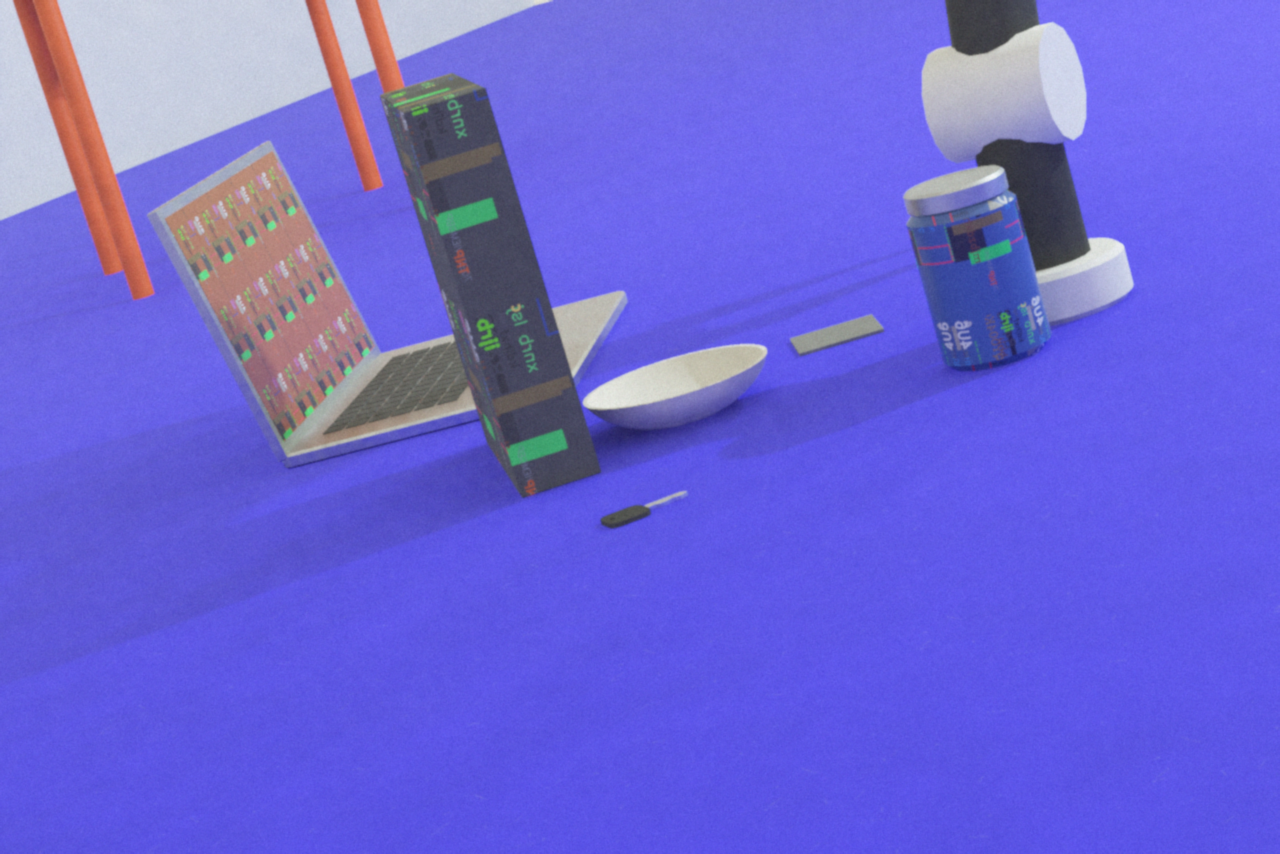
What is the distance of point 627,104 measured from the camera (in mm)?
4023

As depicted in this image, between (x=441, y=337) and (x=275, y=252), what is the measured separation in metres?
0.201

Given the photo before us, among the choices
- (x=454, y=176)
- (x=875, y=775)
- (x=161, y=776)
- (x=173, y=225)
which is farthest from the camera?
(x=173, y=225)

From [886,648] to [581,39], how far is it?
4248 millimetres

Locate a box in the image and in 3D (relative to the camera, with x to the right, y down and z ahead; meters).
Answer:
[490,281], at (-0.096, -0.094, 1.788)

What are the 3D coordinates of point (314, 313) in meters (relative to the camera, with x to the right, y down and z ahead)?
(-0.274, -0.096, 2.334)

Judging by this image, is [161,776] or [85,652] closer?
[161,776]

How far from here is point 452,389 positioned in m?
2.188

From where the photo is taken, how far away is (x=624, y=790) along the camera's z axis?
1.222 meters

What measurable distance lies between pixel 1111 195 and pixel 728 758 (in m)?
1.137

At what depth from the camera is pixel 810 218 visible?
8.444 feet

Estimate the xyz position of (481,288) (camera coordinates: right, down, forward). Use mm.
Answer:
(-102, -89, 1788)

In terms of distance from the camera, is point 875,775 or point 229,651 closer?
point 875,775

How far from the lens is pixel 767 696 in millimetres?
1289

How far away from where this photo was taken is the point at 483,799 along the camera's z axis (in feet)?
4.147

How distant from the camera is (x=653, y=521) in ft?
5.451

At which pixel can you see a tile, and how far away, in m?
[836,335], 2.017 m

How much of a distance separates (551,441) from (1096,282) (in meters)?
0.381

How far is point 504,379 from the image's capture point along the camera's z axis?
1800 mm
